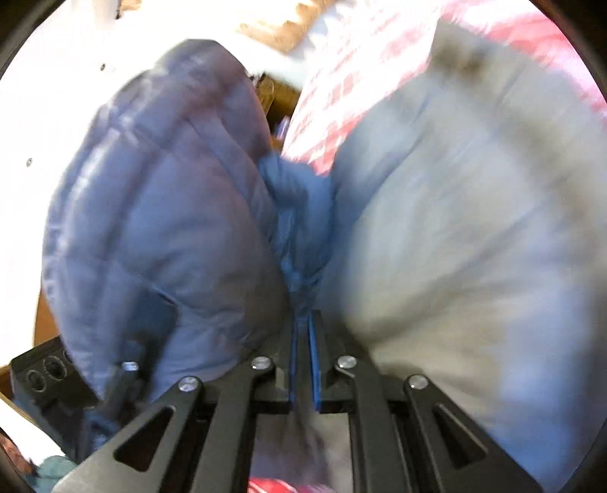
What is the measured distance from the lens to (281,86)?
5.612 ft

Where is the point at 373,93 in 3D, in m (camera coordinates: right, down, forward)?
(0.116, -0.251, 0.276)

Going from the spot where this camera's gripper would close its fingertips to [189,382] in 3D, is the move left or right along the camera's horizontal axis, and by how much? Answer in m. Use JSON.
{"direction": "left", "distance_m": 0.039}

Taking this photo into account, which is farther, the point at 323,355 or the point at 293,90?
the point at 293,90

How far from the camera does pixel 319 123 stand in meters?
0.43

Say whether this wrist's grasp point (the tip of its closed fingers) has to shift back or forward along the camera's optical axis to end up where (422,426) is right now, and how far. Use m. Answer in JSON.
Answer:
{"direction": "back", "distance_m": 0.081}

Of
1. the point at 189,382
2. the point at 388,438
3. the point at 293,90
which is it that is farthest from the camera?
the point at 293,90

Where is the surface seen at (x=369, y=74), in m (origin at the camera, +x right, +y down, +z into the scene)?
(0.125, -0.317, 0.293)

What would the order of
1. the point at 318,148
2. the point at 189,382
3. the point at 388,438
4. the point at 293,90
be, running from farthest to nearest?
the point at 293,90 → the point at 318,148 → the point at 189,382 → the point at 388,438

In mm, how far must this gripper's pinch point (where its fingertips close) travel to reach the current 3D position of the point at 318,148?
360

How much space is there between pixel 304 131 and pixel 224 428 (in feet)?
1.85

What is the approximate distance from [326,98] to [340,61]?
14.4cm

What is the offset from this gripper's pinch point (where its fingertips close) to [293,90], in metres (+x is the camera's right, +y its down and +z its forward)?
(-0.031, -1.617, 1.650)

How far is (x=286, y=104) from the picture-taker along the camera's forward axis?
1732 millimetres

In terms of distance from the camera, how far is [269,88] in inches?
64.72

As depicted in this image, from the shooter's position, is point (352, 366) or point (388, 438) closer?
point (388, 438)

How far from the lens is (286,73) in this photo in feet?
5.56

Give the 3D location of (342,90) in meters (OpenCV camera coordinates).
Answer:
(0.091, -0.339, 0.375)

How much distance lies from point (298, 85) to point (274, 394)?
97.66 inches

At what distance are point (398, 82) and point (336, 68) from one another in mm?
320

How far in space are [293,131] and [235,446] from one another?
673 mm

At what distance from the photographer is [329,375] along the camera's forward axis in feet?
0.26

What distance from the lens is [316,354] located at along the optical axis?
0.281 ft

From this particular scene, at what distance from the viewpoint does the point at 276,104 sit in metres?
1.72

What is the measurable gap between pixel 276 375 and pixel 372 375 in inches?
1.36

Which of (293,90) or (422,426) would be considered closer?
(422,426)

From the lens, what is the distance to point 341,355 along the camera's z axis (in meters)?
0.08
